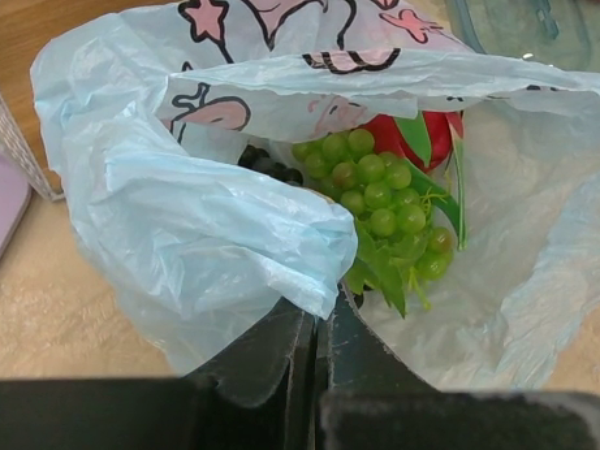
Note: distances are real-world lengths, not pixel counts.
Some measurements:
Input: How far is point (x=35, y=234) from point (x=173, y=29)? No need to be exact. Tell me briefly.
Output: My estimate is 19 cm.
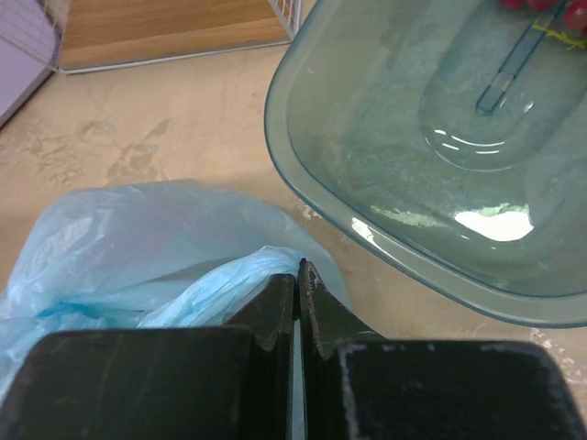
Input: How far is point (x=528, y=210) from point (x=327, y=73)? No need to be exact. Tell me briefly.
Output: My estimate is 18 cm.
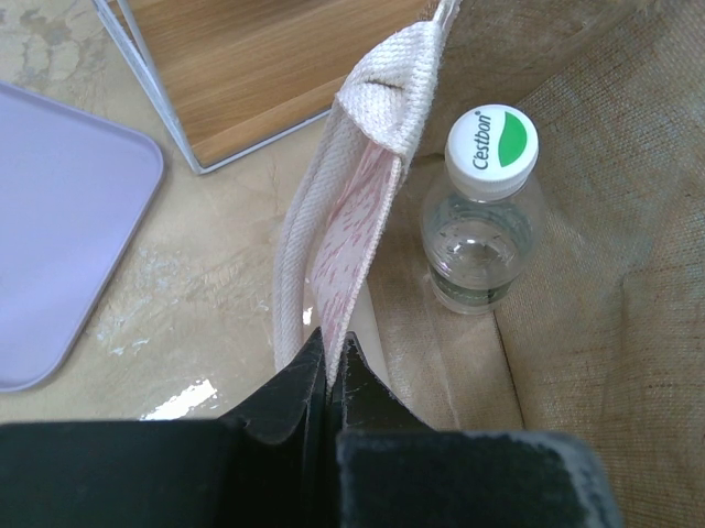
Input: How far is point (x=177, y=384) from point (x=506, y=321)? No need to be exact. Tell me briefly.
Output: My estimate is 26 cm.
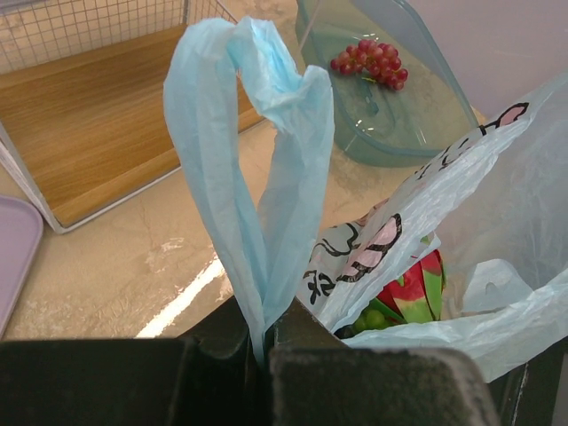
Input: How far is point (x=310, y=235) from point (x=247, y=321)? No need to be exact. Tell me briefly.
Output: My estimate is 3 cm.
